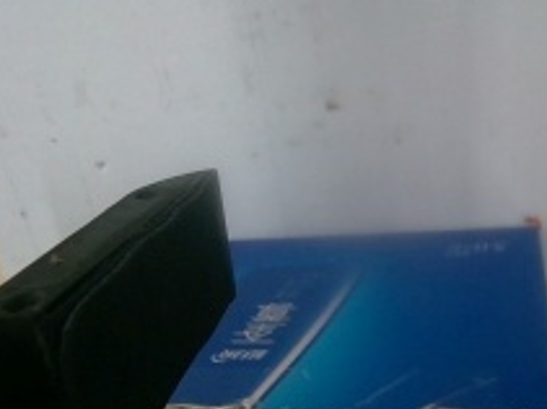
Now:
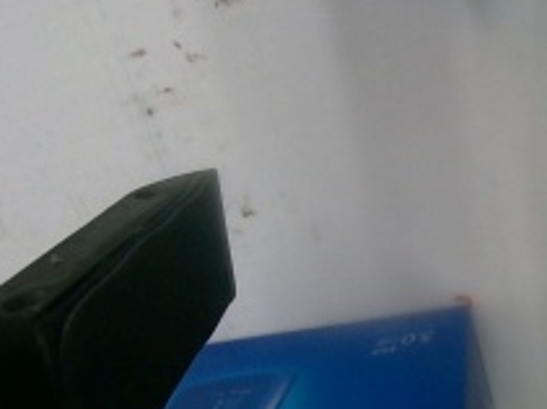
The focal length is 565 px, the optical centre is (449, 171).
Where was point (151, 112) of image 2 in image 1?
out of view
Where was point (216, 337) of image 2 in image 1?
[278, 233]
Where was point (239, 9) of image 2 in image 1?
out of view
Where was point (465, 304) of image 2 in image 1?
[534, 226]
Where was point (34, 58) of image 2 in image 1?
out of view
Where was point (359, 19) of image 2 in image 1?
out of view
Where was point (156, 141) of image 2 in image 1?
[254, 22]
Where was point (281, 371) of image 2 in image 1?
[351, 263]
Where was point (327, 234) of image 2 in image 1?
[409, 138]
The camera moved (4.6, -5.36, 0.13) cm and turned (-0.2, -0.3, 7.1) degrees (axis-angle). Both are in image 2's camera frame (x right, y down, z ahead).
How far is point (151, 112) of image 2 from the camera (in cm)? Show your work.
In image 1: out of view, so can't triangulate
Depth by eye: about 30.9 cm
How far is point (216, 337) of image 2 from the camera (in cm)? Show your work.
In image 1: (278, 233)
Lens distortion: small
With the camera's turn undone = (278, 233) rotated by (0.2, 0.3, -7.1) degrees = (290, 251)
Parallax in y = 251 - 337 = -86 px
Pixels from centre = 251 - 171 = 80 px
Depth = (focal length * move down - pixels from centre * move ahead) / parallax = (565 * (-5.36) - 80 * 0.13) / (-86) = (-3028.4 - 10.4) / (-86) = -3038.8 / (-86) = 35.3 cm
